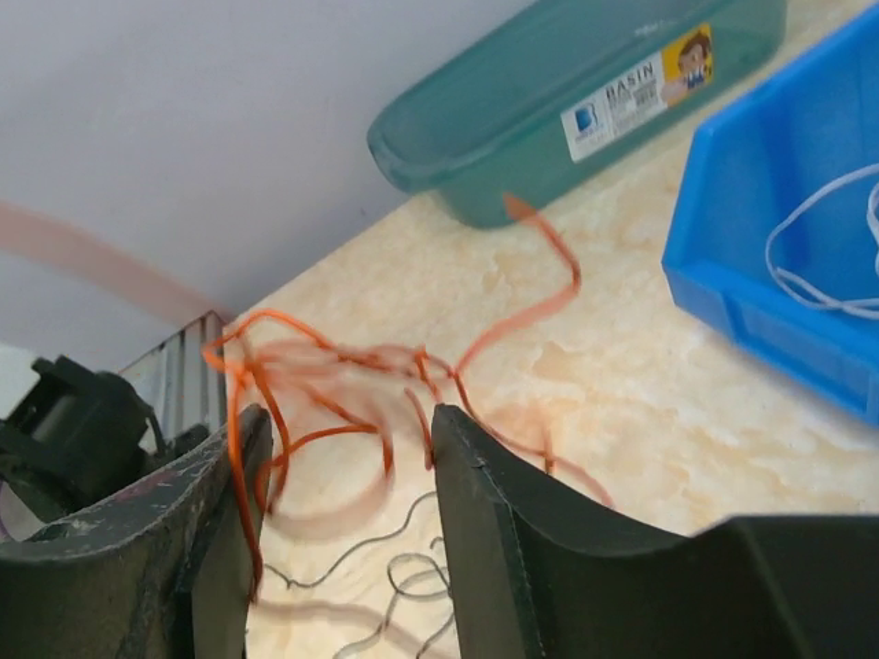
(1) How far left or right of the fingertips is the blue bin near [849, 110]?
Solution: About 23.1 centimeters right.
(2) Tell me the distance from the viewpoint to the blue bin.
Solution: Depth: 27.8 centimeters.
